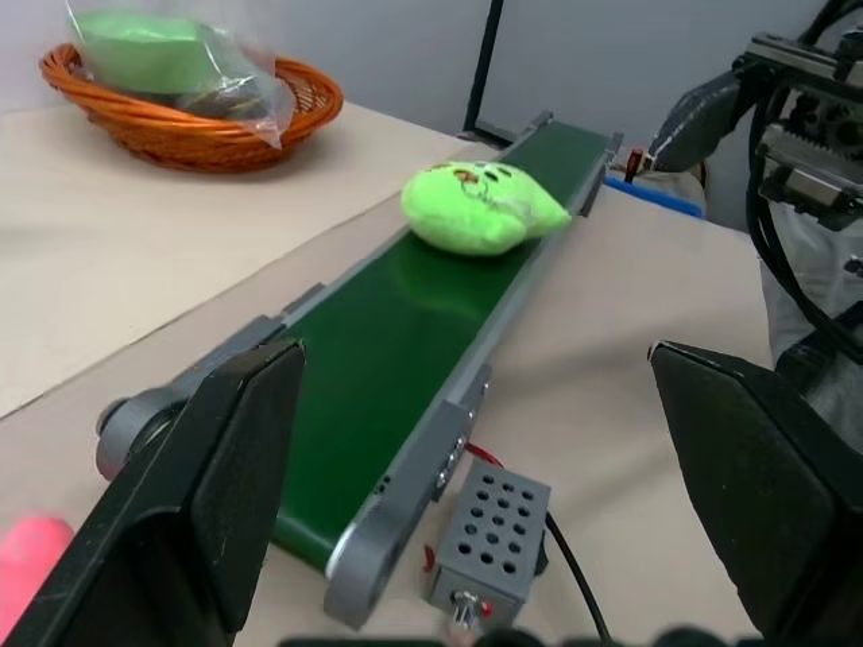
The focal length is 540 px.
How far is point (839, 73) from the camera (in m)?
0.180
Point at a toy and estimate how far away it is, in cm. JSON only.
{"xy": [465, 208], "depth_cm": 31.2}
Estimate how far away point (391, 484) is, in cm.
17.9
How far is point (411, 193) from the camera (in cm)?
32.4
